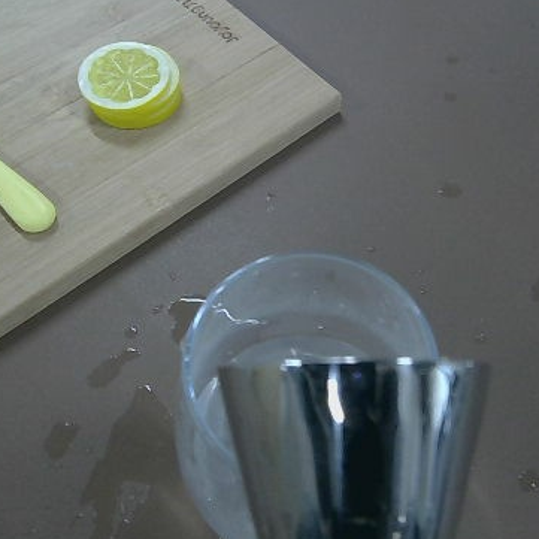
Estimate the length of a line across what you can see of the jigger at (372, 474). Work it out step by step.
Actual size ≈ 4.2 cm
Opposite edges: (242, 474), (466, 474)
Apparent size = 466 - 242 = 224 px
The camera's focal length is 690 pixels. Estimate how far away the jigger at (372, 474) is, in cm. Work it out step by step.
Distance = focal length * actual size / apparent size = 690 * 4.2 / 224 = 12.9 cm
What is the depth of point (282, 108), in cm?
45.3
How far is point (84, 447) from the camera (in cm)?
35.0
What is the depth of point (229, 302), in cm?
18.5
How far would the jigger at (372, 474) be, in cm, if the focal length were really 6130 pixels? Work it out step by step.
Distance = focal length * actual size / apparent size = 6130 * 4.2 / 224 = 114.9 cm
